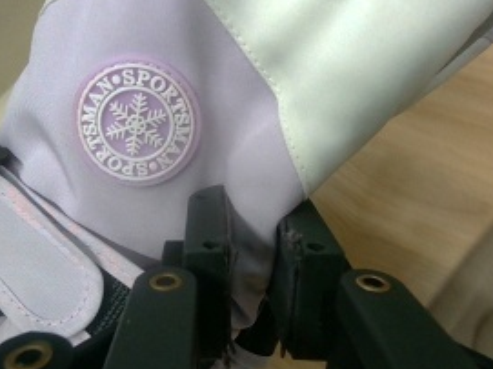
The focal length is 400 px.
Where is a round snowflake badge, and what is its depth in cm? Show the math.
Location: (135, 117)
Edges: (137, 60), (137, 182)
Size in pixels = 182 − 60 = 122 px
Real size ≈ 2.8 cm
Distance = focal length × real size / size in pixels = 400 × 2.8 / 122 = 9.2 cm
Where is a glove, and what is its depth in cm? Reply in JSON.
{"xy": [195, 88], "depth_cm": 8.9}
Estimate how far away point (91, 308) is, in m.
0.101
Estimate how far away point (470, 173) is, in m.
0.215
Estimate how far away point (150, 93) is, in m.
0.088
